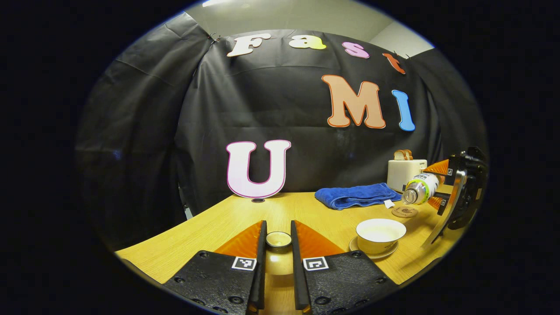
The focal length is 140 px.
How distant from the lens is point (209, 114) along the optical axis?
0.579 metres

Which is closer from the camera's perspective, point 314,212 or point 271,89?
point 314,212

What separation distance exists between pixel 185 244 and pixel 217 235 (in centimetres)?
7.3

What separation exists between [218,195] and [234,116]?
42.2 cm

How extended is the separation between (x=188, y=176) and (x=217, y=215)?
0.349 meters

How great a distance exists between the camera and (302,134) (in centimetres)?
60.3

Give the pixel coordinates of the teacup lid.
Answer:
(278, 239)

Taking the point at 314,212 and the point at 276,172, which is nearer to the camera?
the point at 314,212

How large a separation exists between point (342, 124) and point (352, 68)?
0.398 m

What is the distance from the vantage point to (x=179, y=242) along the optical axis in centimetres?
16.1

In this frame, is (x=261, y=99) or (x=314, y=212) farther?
(x=261, y=99)

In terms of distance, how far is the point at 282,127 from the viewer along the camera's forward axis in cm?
61.1

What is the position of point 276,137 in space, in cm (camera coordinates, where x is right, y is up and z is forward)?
(-1.4, 10.7, 61.9)

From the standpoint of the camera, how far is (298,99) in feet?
1.923

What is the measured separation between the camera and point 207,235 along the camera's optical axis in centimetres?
21.2

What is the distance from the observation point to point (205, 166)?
56.9 cm

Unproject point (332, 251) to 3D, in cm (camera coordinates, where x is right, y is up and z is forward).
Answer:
(4.2, -8.3, 8.1)

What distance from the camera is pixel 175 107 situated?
49.3 centimetres
